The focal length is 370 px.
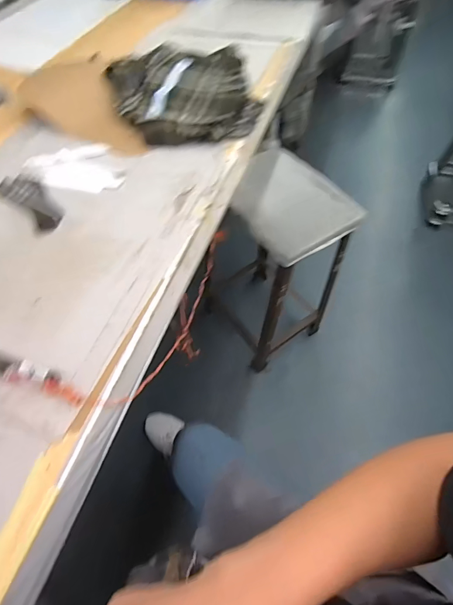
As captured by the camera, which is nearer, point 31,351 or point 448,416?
point 31,351

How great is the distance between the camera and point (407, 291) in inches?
67.50

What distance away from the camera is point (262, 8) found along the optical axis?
1179 mm

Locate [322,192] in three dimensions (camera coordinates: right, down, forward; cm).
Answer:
(22.9, -26.4, 91.0)

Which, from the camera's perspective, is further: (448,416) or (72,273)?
(448,416)

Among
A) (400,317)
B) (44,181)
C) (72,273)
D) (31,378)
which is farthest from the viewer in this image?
(400,317)

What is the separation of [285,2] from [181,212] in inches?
38.53

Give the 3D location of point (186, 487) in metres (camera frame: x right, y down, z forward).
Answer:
(-0.068, 0.310, 0.623)

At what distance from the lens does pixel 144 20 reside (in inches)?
41.96

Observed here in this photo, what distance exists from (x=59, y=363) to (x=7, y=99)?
27.16 inches

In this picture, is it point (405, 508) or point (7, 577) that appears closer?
point (405, 508)

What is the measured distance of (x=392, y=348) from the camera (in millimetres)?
1825

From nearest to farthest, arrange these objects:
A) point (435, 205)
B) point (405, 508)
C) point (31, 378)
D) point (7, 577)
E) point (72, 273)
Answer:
point (405, 508)
point (7, 577)
point (31, 378)
point (72, 273)
point (435, 205)

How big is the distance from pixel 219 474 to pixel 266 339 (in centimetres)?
52.3

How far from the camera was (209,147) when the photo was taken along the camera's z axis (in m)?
0.699

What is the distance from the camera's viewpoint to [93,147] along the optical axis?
0.692m

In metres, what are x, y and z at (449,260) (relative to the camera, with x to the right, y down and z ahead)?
(0.894, -0.168, 1.535)

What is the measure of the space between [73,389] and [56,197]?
358 millimetres

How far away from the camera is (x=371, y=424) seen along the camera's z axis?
190.3cm

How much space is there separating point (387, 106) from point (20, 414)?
2.586 meters

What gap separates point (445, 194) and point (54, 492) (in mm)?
1778

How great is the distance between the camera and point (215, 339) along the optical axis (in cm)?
118.8

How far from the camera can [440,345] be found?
5.404ft
